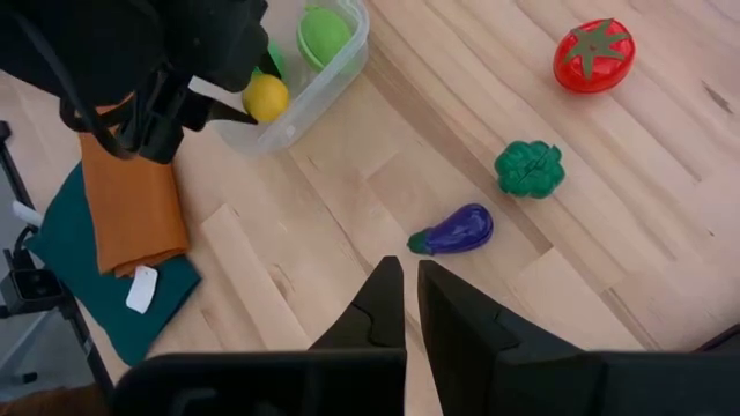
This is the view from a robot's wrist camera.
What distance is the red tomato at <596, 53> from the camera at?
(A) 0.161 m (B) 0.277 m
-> B
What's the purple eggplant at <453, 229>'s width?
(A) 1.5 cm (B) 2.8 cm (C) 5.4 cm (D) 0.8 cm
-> B
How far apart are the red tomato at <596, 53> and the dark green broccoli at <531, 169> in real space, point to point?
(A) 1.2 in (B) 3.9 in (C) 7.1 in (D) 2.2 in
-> B
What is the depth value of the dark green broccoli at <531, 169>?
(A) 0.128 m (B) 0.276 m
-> B
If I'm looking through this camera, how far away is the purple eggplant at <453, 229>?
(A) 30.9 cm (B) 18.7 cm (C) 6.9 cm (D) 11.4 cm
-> A
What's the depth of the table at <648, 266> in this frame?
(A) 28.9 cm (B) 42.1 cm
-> A
